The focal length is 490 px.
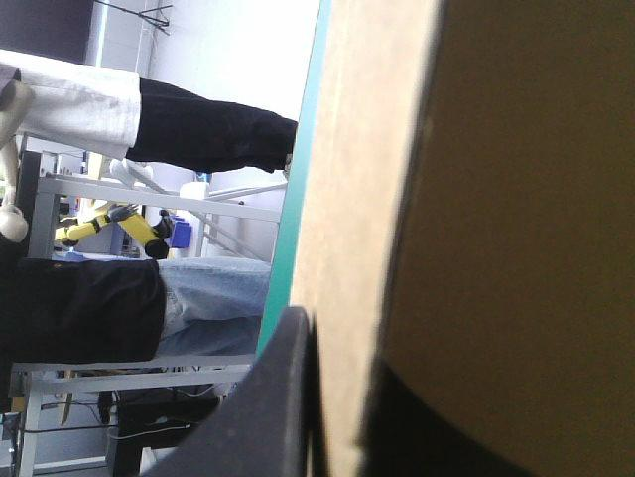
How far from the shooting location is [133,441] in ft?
7.417

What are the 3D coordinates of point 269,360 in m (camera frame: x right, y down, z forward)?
(-0.008, 0.027, 0.090)

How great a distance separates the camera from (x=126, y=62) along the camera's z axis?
411.5 cm

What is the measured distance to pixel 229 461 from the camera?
0.061 meters

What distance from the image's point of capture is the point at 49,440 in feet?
7.416

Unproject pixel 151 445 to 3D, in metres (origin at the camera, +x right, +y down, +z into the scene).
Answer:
(-0.752, 1.074, 2.299)

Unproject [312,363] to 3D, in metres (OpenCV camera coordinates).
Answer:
(0.000, 0.029, 0.097)

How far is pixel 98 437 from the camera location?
7.778ft

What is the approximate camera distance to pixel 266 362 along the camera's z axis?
9.0 cm

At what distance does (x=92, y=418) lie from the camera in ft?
7.682

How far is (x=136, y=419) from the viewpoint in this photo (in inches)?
89.77

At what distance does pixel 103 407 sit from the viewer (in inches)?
92.05
